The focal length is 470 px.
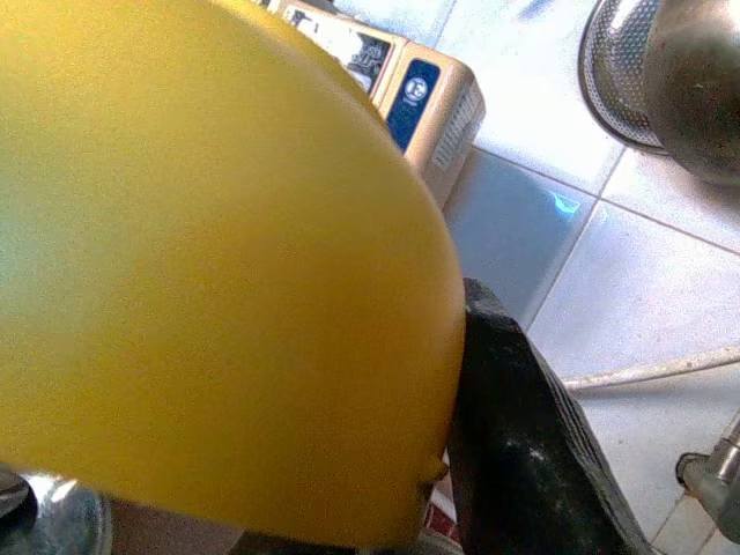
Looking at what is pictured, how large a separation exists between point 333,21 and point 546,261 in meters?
0.248

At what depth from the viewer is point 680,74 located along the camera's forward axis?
0.968 feet

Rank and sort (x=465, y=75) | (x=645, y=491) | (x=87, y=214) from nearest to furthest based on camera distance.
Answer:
(x=87, y=214), (x=465, y=75), (x=645, y=491)

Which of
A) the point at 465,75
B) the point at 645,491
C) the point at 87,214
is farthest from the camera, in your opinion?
the point at 645,491

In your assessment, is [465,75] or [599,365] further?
[599,365]

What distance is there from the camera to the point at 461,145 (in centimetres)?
31.6

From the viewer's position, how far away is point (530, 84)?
40.1 centimetres

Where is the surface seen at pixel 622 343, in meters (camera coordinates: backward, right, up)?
(-0.365, 0.204, -0.057)

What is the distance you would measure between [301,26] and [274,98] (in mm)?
261

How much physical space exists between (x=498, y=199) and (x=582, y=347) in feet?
0.463

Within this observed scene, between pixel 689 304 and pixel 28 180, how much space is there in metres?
0.417

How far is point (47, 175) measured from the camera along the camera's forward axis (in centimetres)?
4.9

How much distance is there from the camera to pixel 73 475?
4.6cm

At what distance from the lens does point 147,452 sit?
49mm

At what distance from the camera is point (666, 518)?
1.166 ft

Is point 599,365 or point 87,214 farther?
point 599,365

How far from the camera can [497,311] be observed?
0.078 meters

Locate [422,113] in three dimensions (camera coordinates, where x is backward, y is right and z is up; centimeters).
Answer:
(-26.5, 3.3, 9.1)

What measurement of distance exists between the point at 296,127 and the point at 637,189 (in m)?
0.386

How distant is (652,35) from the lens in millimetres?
301

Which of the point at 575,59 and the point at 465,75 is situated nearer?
the point at 465,75

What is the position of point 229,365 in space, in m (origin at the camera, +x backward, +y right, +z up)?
(-0.054, -0.016, -0.011)

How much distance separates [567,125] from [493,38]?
105 millimetres
